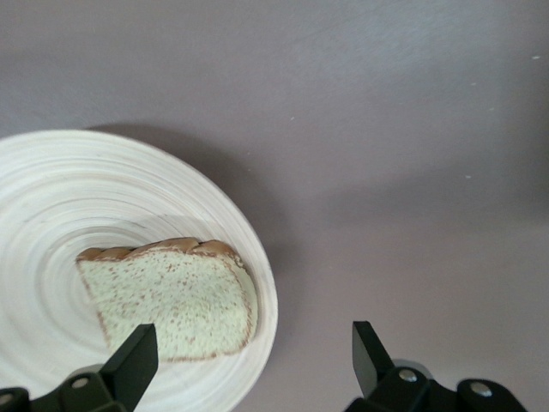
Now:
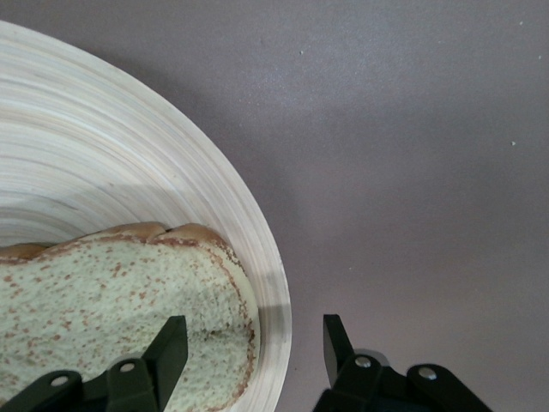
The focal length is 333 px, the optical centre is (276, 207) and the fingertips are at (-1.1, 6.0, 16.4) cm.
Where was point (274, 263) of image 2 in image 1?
[265, 268]
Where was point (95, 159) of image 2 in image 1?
[156, 201]
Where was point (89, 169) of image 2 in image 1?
[153, 206]
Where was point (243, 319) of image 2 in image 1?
[244, 301]
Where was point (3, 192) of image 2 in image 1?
[105, 218]
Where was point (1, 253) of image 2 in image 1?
[106, 255]
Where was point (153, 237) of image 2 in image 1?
[190, 249]
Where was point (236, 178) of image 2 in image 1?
[239, 217]
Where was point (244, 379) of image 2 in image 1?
[246, 337]
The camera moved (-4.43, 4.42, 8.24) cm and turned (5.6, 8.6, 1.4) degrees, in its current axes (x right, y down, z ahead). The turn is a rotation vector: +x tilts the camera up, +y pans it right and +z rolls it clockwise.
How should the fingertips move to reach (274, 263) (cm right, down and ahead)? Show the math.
Same point in image 1: (265, 268)
Lens distortion: small
With the camera's turn undone = (265, 268) rotated by (-5.6, -8.6, -1.4) degrees = (215, 305)
Disparity in x = 215 - 274 = -59 px
Pixels from centre = 215 - 276 = -61 px
Depth = (focal length * move right - pixels from centre * move ahead) / disparity = (333 * (-4.43) - (-61) * 8.24) / (-59) = (-1475.19 - (-502.64)) / (-59) = -972.55 / (-59) = 16.5 cm
Right of the camera = (x - centre x) * depth / focal length = (274 - 276) * 16.5 / 333 = -0.1 cm
Down from the camera = (y - centre y) * depth / focal length = (263 - 207) * 16.5 / 333 = 2.8 cm
From the fingertips = (right, down, depth) - fingertips = (-0.1, 2.8, 16.5) - (-1.1, 6.0, 16.4) = (1.0, -3.2, 0.1) cm
Would the fingertips close on that exact spot? no
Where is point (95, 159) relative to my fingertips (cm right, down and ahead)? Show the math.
Same point in image 1: (156, 201)
Lens distortion: small
With the camera's turn undone = (156, 201) rotated by (-5.6, -8.6, -1.4) degrees = (96, 238)
Disparity in y = 238 - 159 = 79 px
Pixels from centre = 238 - 207 = 31 px
Depth = (focal length * move down - pixels from centre * move ahead) / disparity = (333 * 4.42 - 31 * 8.24) / 79 = (1471.86 - 255.44) / 79 = 1216.42 / 79 = 15.4 cm
Right of the camera = (x - centre x) * depth / focal length = (95 - 276) * 15.4 / 333 = -8.4 cm
Down from the camera = (y - centre y) * depth / focal length = (159 - 207) * 15.4 / 333 = -2.2 cm
From the fingertips = (right, down, depth) - fingertips = (-8.4, -2.2, 15.4) - (-1.1, 6.0, 16.4) = (-7.3, -8.2, -1.0) cm
Would the fingertips close on that exact spot? no
